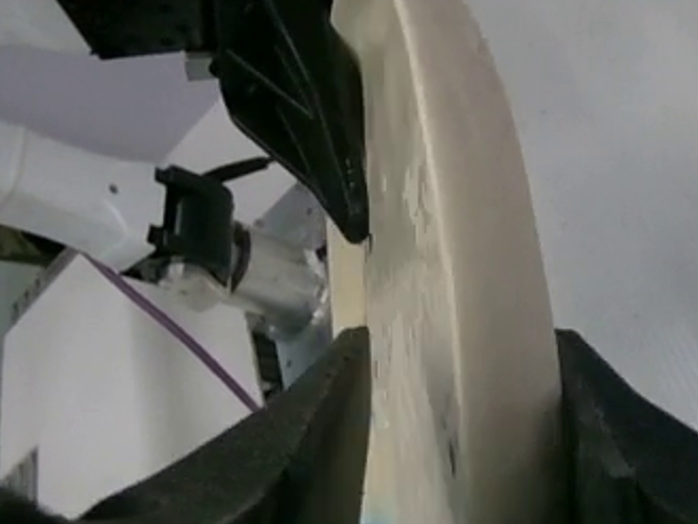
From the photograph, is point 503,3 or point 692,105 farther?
point 503,3

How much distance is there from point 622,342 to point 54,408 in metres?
0.71

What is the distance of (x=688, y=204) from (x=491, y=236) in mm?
398

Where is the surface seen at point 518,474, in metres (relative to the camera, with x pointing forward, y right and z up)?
(0.104, 0.021, -0.026)

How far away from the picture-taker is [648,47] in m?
0.52

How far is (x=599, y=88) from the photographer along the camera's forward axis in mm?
542

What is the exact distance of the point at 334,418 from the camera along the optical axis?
11.2 centimetres

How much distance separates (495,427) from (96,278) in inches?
37.39

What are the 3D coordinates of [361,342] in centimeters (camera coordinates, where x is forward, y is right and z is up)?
(14.0, 0.2, -1.3)

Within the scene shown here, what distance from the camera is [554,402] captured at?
0.11 meters

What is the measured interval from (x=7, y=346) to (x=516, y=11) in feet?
2.70

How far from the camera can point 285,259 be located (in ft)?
2.20

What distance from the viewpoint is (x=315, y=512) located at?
9.8 cm

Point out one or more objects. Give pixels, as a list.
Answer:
- plate (442, 338)

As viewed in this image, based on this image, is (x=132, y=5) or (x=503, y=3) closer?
(x=132, y=5)

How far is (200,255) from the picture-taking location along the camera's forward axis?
1.971 feet

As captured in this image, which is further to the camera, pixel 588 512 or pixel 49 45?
pixel 49 45

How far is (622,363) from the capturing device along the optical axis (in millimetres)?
474
